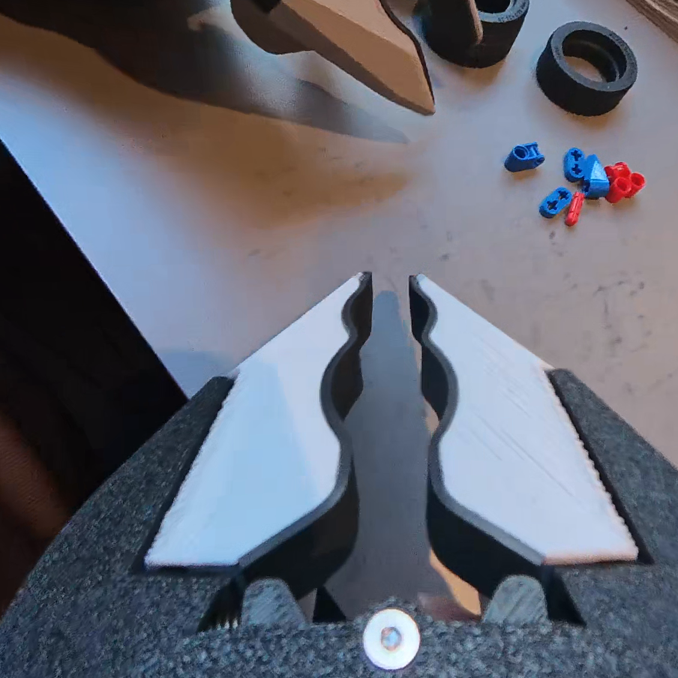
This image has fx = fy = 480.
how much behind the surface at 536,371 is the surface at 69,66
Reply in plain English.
The gap is 100 mm.
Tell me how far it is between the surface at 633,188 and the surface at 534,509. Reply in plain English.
Straight line: 177 mm.
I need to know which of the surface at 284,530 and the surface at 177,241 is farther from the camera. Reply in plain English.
It would be the surface at 177,241.
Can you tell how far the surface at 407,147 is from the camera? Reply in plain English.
Around 193 mm.
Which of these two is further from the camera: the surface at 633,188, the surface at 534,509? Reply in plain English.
That's the surface at 633,188.
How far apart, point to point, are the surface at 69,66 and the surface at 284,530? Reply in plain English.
Looks like 201 mm.
